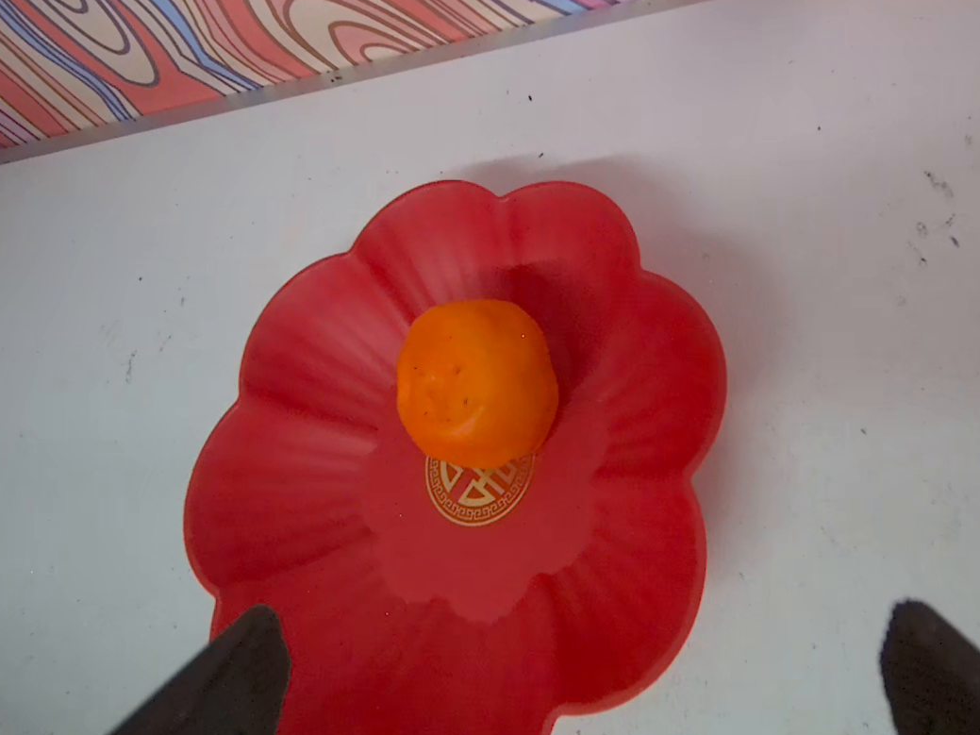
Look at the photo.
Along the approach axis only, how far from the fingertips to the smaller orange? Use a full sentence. Measured along the approach axis, the fingertips are short of the smaller orange by 16.3 centimetres.
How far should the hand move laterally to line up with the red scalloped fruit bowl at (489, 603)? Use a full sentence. The left/right gap between the gripper fingers and the red scalloped fruit bowl measures 3.9 centimetres left.
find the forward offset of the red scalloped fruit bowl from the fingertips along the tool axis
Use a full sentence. Along the tool axis, the red scalloped fruit bowl sits beyond the tool tip by 13.5 centimetres.
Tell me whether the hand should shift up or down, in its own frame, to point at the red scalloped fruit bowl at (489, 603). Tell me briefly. It's down in the gripper's frame.
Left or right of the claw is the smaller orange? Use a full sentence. With the gripper as reference, the smaller orange sits to the left.
